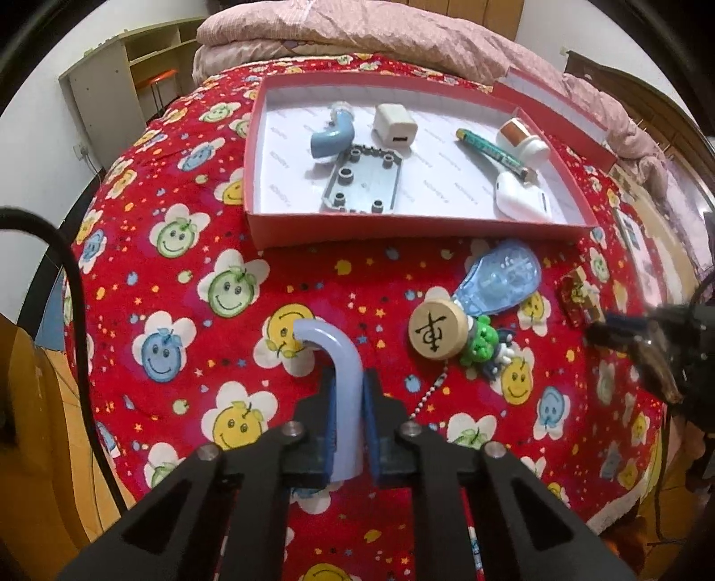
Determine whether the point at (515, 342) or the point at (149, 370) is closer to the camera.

Should be the point at (149, 370).

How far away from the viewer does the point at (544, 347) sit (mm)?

Roughly 151 mm.

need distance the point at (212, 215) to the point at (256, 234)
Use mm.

~49 mm

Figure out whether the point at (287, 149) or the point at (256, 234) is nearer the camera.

The point at (256, 234).

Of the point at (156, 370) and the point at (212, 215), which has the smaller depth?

The point at (156, 370) is in front.

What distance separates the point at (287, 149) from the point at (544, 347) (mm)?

approx 232 mm

